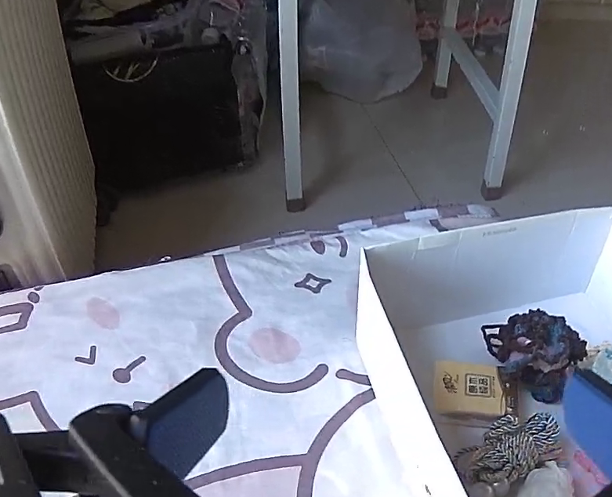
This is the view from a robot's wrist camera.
I wonder if the surface at (537, 171) is further away from the camera than the surface at (496, 273).
(A) No (B) Yes
=> (B)
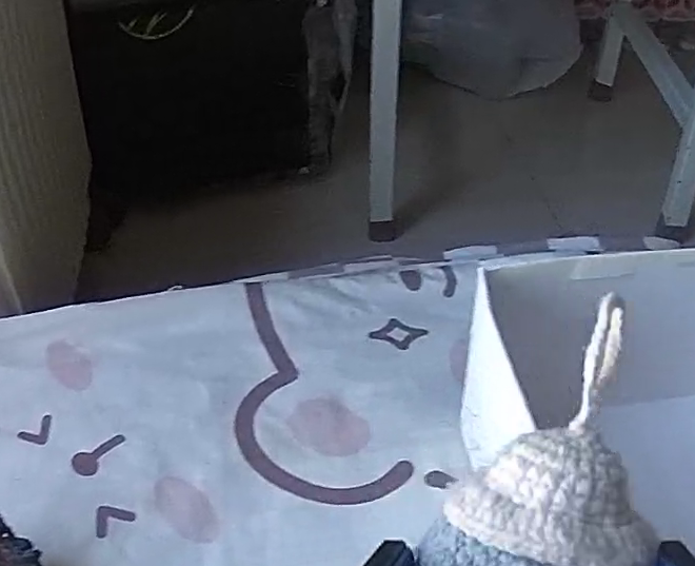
I wonder if the surface at (608, 509) is further away from the camera than the surface at (160, 343).
(A) No (B) Yes
=> (A)
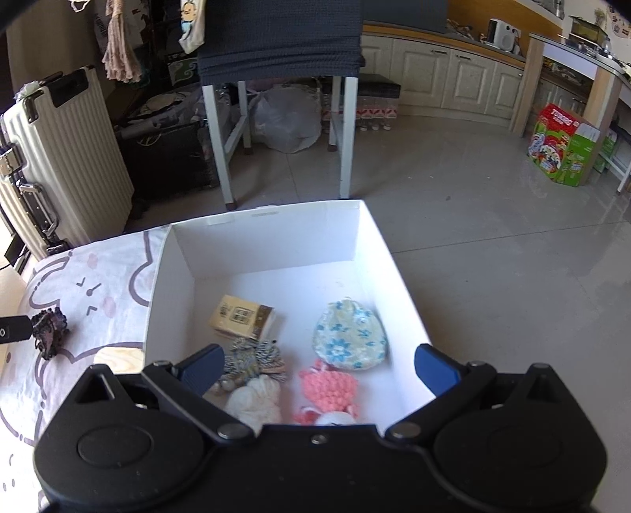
I wonder if the surface at (230, 347) is further away from the camera than the surface at (280, 81).
(A) No (B) Yes
=> (A)
